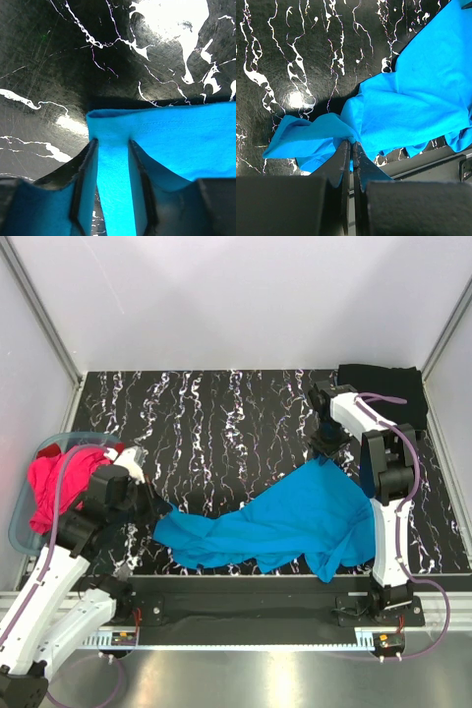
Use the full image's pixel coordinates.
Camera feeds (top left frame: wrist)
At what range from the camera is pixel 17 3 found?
0.094 meters

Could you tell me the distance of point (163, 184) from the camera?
70mm

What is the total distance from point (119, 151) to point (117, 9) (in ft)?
0.316

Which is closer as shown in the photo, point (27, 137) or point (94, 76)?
point (94, 76)

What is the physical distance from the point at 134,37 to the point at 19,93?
7.8 cm

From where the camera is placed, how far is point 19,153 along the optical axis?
0.154 meters

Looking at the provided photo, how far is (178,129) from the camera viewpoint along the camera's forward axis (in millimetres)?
142

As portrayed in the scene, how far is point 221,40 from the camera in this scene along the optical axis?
11.0cm

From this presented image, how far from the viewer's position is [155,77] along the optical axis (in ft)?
0.399

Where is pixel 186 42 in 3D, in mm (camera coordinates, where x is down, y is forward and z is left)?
(-42, 110, -38)

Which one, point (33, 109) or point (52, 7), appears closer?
point (52, 7)

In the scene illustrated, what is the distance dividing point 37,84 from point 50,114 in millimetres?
23

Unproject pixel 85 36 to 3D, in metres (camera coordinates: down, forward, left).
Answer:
(-0.043, 0.105, 0.017)

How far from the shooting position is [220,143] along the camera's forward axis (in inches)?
5.96

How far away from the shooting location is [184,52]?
0.371ft

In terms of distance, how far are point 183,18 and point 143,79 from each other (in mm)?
39

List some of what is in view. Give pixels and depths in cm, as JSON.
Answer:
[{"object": "shirt", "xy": [194, 137], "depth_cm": 14.7}]

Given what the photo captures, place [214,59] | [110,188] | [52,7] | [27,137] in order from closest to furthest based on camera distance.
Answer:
1. [52,7]
2. [214,59]
3. [27,137]
4. [110,188]
